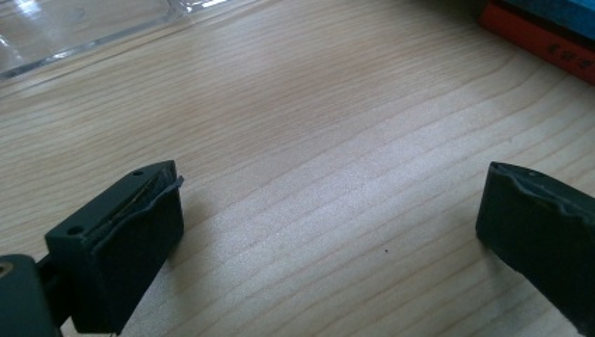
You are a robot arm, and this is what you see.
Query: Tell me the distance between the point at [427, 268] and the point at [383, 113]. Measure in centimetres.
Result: 5.6 cm.
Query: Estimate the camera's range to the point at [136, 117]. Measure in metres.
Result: 0.114 m.
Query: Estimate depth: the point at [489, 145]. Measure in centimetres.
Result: 10.7 cm.
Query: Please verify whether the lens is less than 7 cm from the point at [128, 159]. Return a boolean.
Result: False
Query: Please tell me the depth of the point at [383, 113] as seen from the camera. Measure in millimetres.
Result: 113 mm.
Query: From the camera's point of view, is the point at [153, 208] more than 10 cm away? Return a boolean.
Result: False
